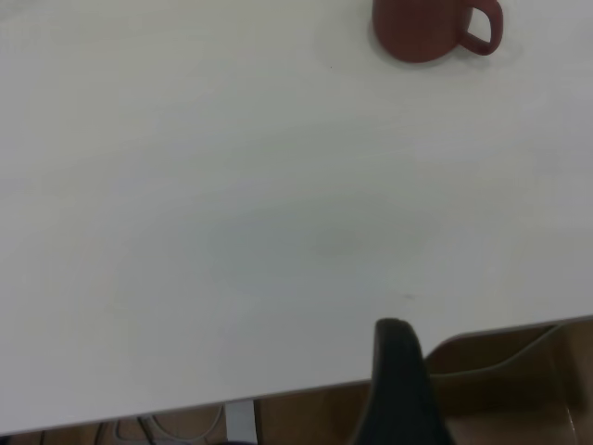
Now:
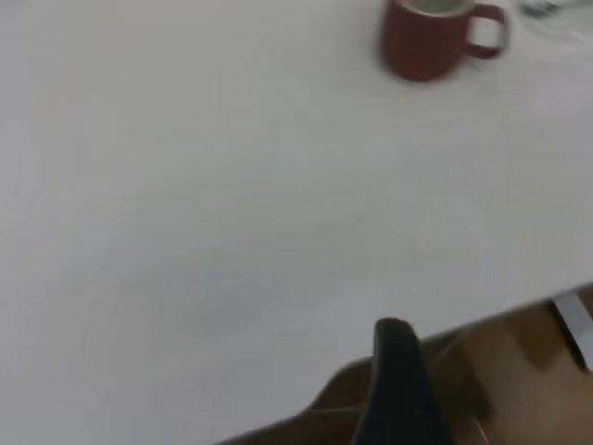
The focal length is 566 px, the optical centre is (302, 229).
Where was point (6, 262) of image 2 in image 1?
[154, 181]
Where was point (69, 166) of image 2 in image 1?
[219, 98]
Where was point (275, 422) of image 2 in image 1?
hidden
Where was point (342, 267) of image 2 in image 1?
[473, 239]
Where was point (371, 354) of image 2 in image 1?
[490, 332]
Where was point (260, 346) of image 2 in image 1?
[377, 302]
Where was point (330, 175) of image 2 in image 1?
[476, 141]
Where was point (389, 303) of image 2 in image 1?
[519, 284]
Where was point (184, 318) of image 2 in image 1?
[307, 262]
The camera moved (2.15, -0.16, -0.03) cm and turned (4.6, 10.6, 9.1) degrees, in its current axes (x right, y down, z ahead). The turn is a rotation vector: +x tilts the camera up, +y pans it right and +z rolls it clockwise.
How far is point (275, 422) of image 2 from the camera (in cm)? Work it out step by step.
Same point in image 1: hidden, so can't triangulate
Depth by eye ≈ 43.7 cm
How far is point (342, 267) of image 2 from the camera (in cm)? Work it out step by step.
Same point in image 1: (473, 239)
Lens distortion: small
Corrected for the turn = (473, 239) rotated by (-4.6, -10.6, -9.1) degrees = (367, 265)
Shift in x = 367 - 342 = 25 px
Pixels from centre = 367 - 302 = 65 px
Depth = (focal length * move right - pixels from centre * move ahead) / shift = (566 * 2.15 - 65 * (-0.03)) / 25 = (1216.9 - (-1.95)) / 25 = 1218.85 / 25 = 48.8 cm
